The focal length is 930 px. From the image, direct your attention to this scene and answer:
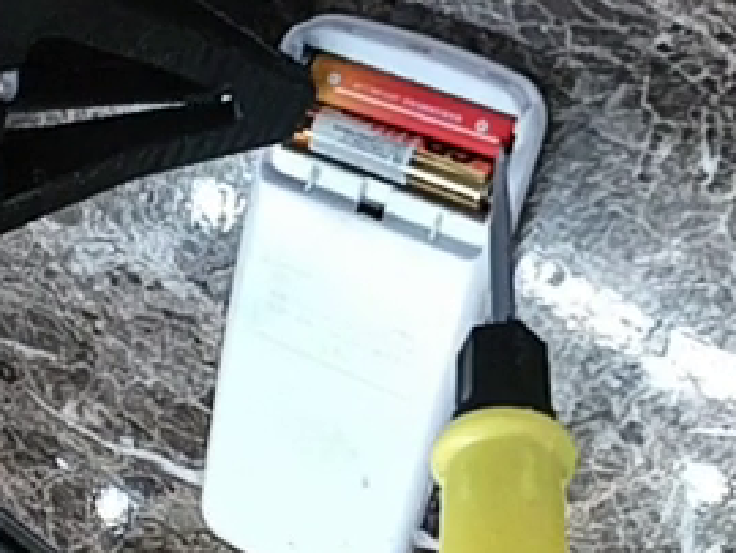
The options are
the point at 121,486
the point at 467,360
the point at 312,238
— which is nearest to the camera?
the point at 467,360

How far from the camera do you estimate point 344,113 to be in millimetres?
178

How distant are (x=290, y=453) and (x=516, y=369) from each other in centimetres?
9.9

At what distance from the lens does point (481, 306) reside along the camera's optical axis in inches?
7.11

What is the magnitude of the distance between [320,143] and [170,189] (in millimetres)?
56

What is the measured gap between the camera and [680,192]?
0.170m

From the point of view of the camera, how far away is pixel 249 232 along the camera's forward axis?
19.2cm

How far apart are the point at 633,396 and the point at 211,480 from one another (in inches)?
4.07

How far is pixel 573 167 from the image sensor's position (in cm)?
17.7

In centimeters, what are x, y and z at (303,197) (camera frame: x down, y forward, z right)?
(-1.5, 18.4, -1.3)

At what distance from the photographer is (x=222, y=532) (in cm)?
23.0

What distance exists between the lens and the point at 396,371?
0.189 metres

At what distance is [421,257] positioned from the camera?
178 mm

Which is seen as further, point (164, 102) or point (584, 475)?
point (584, 475)

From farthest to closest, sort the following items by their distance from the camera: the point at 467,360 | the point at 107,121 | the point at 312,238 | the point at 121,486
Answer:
1. the point at 121,486
2. the point at 312,238
3. the point at 107,121
4. the point at 467,360

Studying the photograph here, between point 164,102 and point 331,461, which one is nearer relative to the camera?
point 164,102

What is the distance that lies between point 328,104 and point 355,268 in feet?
0.106

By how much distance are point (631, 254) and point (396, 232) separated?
4.6 cm

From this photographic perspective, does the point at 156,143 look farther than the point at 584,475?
No

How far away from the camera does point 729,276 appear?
0.172m

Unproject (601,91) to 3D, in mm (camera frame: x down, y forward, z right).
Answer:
(-35, 169, 44)

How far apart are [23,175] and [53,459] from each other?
14.8cm

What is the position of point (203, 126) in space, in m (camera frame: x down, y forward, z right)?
(-0.027, 0.170, -0.031)
